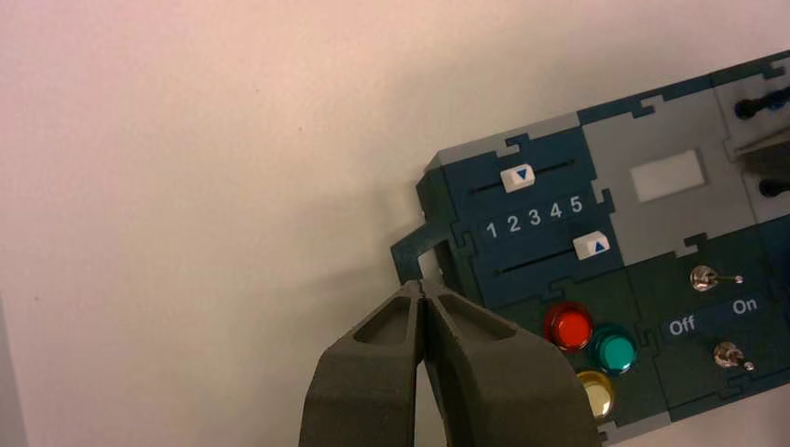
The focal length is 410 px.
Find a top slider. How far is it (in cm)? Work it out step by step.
Location: (517, 177)
Endpoints: (502, 183), (533, 172)
Span in pixels = √((533 − 502)² + (183 − 172)²) = 33 px
True span ≈ 2.0 cm
Depth = focal length × true span / span in pixels = 410 × 2.0 / 33 = 24.8 cm
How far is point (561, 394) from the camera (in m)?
0.070
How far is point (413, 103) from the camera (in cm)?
35.5
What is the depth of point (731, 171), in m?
0.276
